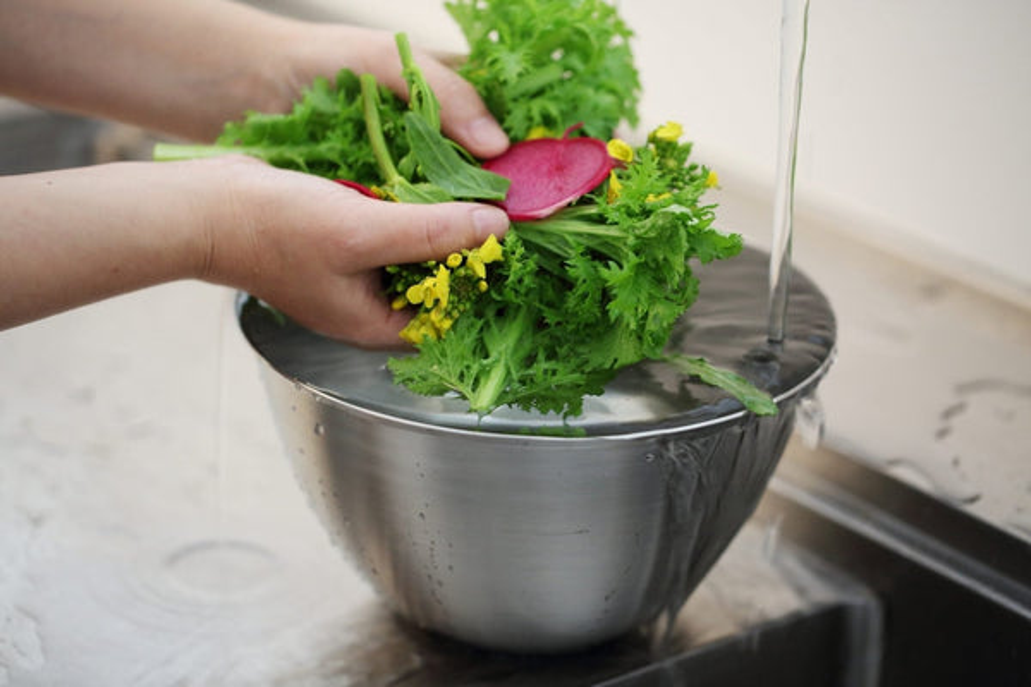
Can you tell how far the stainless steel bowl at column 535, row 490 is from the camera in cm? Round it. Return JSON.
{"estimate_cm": 64}
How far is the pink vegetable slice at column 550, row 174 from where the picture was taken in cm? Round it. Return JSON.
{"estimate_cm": 70}
